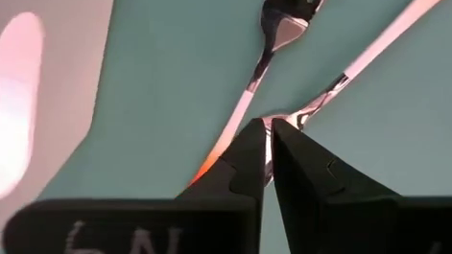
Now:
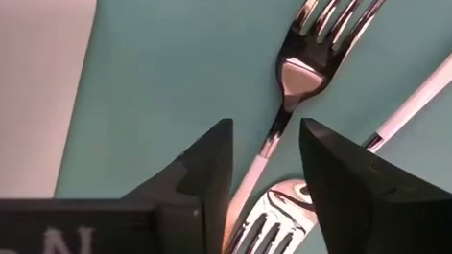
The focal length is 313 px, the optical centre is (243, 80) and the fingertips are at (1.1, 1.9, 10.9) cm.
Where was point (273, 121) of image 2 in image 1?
[259, 61]
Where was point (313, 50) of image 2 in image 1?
[291, 2]
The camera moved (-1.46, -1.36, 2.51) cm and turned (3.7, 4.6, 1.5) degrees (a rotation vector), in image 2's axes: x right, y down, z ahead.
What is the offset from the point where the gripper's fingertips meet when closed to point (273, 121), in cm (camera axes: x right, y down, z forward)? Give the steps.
Same point in image 1: (259, 61)
Lens distortion: small
With the camera's turn undone = (259, 61) rotated by (-3.7, -4.6, -1.5) degrees = (234, 81)
Parallax in y = 81 - 121 = -40 px
Pixels from centre = 81 - 80 = 1 px
Depth = (focal length * move down - pixels from centre * move ahead) / parallax = (313 * (-1.36) - 1 * 2.51) / (-40) = (-425.68 - 2.51) / (-40) = -428.19 / (-40) = 10.7 cm
Right of the camera = (x - centre x) * depth / focal length = (273 - 243) * 10.7 / 313 = 1.0 cm
Down from the camera = (y - centre y) * depth / focal length = (121 - 80) * 10.7 / 313 = 1.4 cm
From the fingertips = (right, down, depth) - fingertips = (1.0, 1.4, 10.7) - (1.1, 1.9, 10.9) = (-0.1, -0.5, -0.2) cm
If I closed now, would that point be between the fingertips? yes
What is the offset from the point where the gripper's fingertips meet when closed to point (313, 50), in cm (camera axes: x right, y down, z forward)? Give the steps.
Same point in image 1: (291, 2)
Lens distortion: small
With the camera's turn undone = (291, 2) rotated by (-3.7, -4.6, -1.5) degrees = (263, 23)
Parallax in x = 263 - 313 = -50 px
Pixels from centre = 263 - 243 = 20 px
Depth = (focal length * move right - pixels from centre * move ahead) / parallax = (313 * (-1.46) - 20 * 2.51) / (-50) = (-456.98 - 50.2) / (-50) = -507.18 / (-50) = 10.1 cm
Right of the camera = (x - centre x) * depth / focal length = (313 - 243) * 10.1 / 313 = 2.3 cm
Down from the camera = (y - centre y) * depth / focal length = (50 - 80) * 10.1 / 313 = -1.0 cm
From the fingertips = (right, down, depth) - fingertips = (2.3, -1.0, 10.1) - (1.1, 1.9, 10.9) = (1.2, -2.9, -0.8) cm
If I closed now, would that point be between the fingertips? no
